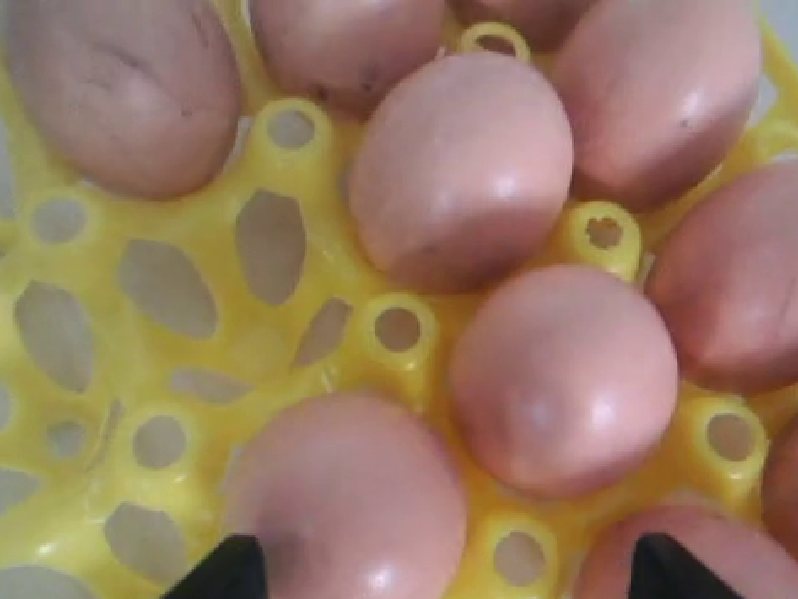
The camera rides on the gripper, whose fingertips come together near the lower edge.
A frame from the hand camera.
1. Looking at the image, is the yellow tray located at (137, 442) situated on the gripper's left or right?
left
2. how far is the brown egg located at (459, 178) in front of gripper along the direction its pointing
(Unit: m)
0.049 m
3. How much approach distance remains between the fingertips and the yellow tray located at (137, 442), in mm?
34 mm
